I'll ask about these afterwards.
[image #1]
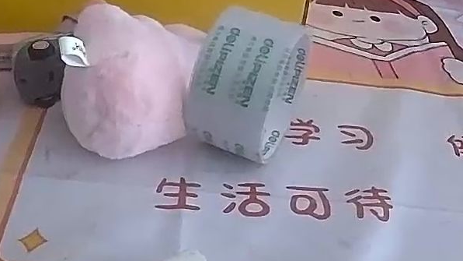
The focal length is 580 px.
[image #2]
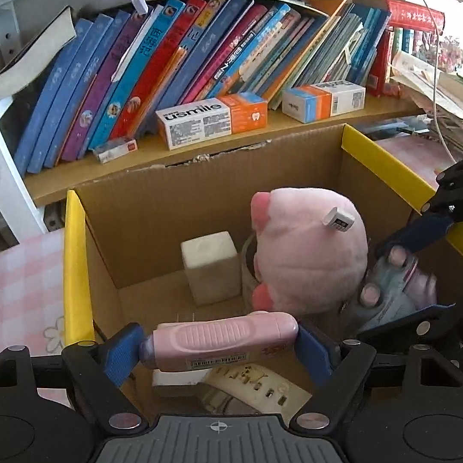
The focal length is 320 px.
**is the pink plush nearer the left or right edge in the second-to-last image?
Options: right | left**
left

